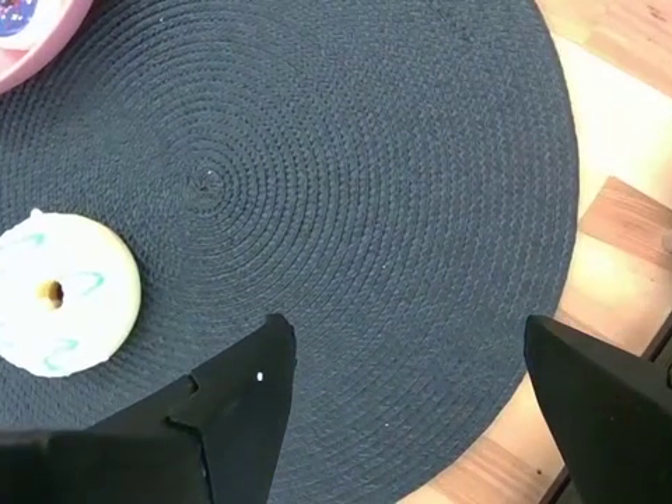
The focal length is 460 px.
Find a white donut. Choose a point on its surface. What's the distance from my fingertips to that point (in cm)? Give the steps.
Where the fingertips would meet: at (410, 333), depth ≈ 10.9 cm
White donut: at (56, 282), depth ≈ 23.1 cm
Ahead = object depth - fingertip depth = 23.1 - 10.9 = 12.2 cm
Right of the fingertips ≈ -16.9 cm
Down from the fingertips ≈ -0.5 cm
Straight-line distance = sqrt(ahead^2 + right^2 + down^2) = sqrt(12.2^2 + (-16.9)^2 + (-0.5)^2) = 20.8 cm
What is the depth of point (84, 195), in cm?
25.3
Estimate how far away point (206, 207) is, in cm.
24.3
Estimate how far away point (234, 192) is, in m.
0.24
